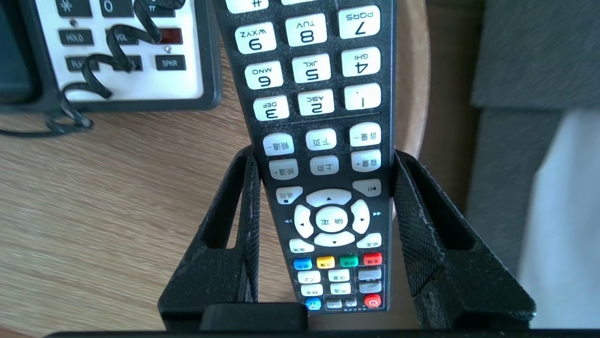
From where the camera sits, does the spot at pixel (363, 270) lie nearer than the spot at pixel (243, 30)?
no
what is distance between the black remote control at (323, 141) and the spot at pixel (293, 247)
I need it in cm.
~4.7 cm
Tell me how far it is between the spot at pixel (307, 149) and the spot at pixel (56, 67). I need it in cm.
That's roughly 16.1 cm.
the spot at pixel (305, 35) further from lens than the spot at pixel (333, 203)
no
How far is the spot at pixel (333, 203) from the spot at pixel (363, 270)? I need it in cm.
Around 3.5 cm, point to point.
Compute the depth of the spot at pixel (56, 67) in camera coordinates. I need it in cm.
That's 16.7 cm.
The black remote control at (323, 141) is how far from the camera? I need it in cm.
10.4 cm.
